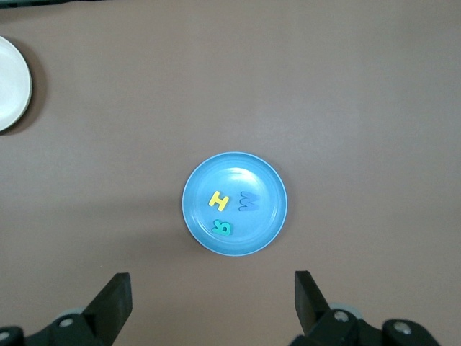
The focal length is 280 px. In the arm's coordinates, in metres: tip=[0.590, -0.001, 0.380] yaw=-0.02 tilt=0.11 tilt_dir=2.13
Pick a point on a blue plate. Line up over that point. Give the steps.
Blue plate: at (234, 196)
Going straight down, the gripper lands at: (236, 199)
Offset right in the picture ≈ -0.003 m
Offset up in the picture ≈ 0.007 m
Picture right, in the arm's axes = (cos(yaw), sin(yaw)) = (cos(-0.02), sin(-0.02)) = (1.000, -0.020)
Picture up, in the arm's axes = (-sin(yaw), cos(yaw)) = (0.020, 1.000)
Move = offset right × picture right + offset up × picture up = -0.003 × (1.000, -0.020) + 0.007 × (0.020, 1.000) = (-0.003, 0.007) m
New position = tip + move = (0.590, -0.001) + (-0.003, 0.007) = (0.587, 0.006) m
Length of the move = √((-0.003)² + 0.007²) = 0.008 m
Lined up before moving (within 0.02 m)? 0.008 < 0.02, so yes
